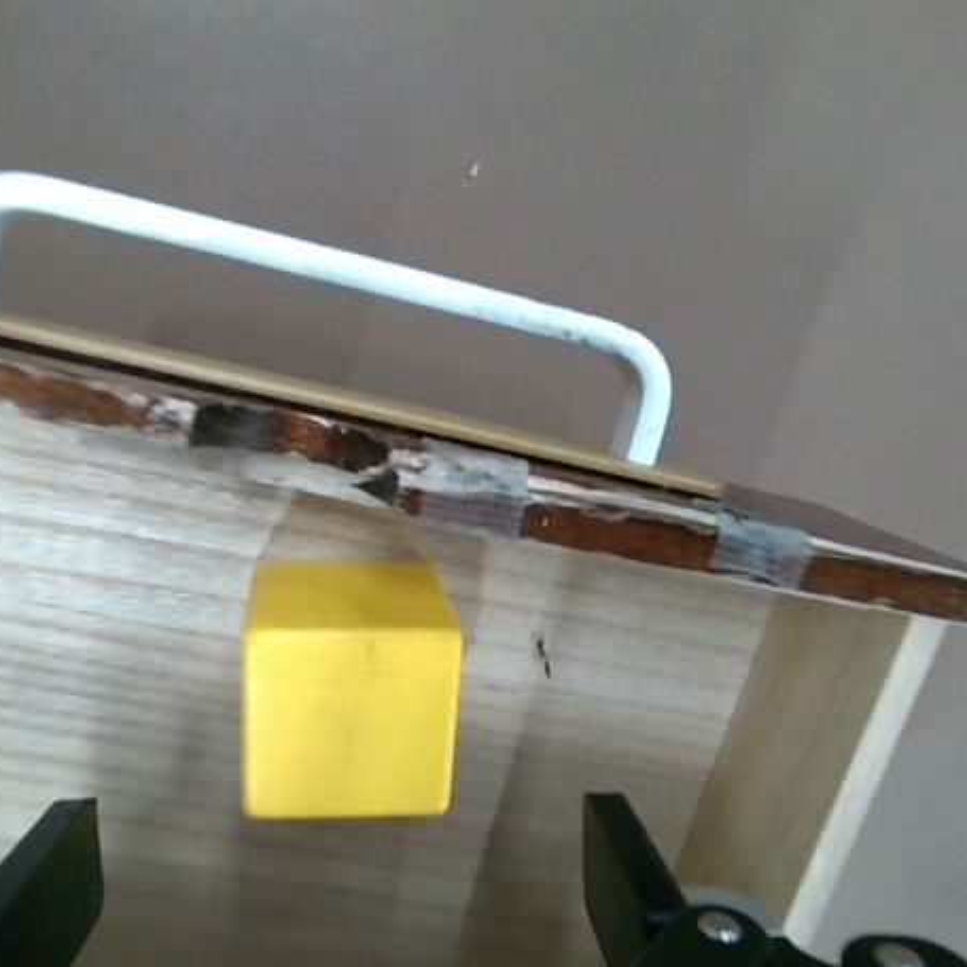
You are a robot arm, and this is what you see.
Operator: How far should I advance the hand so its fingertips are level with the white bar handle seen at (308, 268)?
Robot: About 2.5 centimeters.
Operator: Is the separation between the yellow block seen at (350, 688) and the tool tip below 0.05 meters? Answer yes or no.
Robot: Yes.
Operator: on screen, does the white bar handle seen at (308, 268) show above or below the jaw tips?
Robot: Above.
